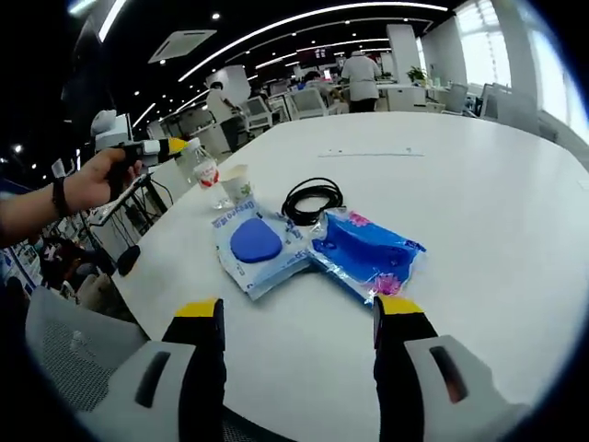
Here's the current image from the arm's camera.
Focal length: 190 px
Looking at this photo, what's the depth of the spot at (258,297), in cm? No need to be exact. 23
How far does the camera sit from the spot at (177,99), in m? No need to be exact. 4.44
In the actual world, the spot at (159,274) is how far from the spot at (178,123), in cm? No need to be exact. 624
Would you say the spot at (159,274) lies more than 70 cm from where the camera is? No
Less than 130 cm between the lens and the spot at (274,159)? Yes
